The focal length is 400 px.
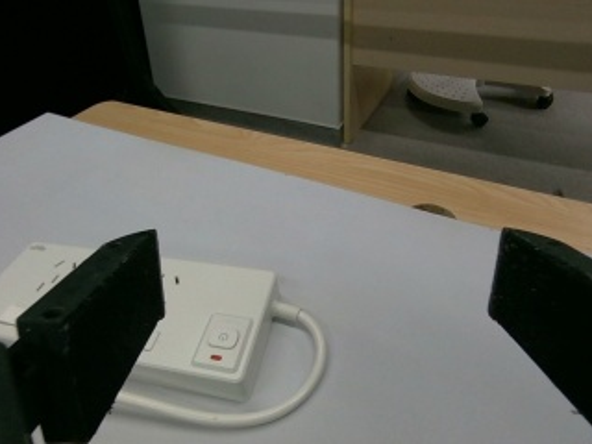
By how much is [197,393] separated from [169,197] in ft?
0.708

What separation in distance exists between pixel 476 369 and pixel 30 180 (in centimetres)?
47.1

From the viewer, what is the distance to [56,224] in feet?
1.244

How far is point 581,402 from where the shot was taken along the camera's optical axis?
0.076m

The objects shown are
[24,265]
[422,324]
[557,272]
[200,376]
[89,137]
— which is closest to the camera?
[557,272]

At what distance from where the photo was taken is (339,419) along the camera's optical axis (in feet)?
0.760

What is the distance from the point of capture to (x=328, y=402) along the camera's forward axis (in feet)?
0.785

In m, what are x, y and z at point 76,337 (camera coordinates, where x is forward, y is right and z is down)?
(0.061, -0.034, 0.018)

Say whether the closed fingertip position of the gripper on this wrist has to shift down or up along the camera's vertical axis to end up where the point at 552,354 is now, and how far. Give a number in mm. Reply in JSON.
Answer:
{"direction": "down", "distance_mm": 19}

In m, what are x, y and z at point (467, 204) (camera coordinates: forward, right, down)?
(0.396, 0.168, -0.017)

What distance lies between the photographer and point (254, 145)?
502 mm

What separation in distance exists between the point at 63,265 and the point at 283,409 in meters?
0.200

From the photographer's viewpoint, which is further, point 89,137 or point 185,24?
point 185,24

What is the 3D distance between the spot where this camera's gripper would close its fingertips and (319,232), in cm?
23.8

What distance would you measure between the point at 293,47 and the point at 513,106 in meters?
1.041

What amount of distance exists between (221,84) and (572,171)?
4.328ft

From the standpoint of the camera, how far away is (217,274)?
288 millimetres

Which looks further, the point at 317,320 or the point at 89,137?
the point at 89,137

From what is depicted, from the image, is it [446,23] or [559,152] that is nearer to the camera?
[446,23]

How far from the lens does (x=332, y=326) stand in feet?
0.913

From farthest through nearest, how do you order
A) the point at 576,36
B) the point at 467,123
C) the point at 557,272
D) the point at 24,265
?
the point at 467,123 > the point at 576,36 > the point at 24,265 > the point at 557,272

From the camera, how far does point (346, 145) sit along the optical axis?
1577mm

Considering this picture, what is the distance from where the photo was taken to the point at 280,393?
0.803ft

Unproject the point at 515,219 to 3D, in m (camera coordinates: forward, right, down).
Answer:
(0.372, 0.203, -0.003)

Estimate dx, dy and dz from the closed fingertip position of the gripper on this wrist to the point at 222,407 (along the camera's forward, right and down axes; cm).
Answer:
(12.5, -5.1, 10.2)

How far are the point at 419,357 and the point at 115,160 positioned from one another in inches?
15.15

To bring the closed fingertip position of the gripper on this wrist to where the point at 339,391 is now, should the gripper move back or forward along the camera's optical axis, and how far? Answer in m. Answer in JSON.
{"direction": "forward", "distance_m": 0.131}
